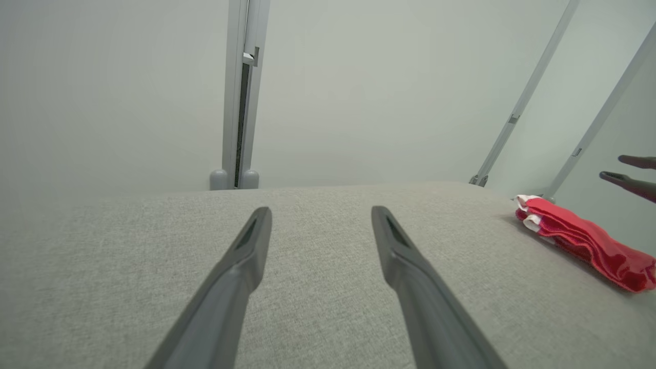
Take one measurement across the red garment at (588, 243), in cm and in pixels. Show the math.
True size ≈ 4.6 cm
Opposite edges: (580, 259), (599, 226)
Apparent size = √((599 − 580)² + (259 − 226)²) = 38 px
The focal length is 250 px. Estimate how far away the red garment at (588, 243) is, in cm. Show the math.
Distance = focal length × true size / apparent size = 250 × 4.6 / 38 = 30.3 cm
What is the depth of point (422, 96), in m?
0.71
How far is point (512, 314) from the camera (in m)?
0.19
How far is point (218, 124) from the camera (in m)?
0.52
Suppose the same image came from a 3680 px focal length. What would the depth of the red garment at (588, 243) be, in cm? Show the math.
Distance = focal length × true size / apparent size = 3680 × 4.6 / 38 = 445.5 cm
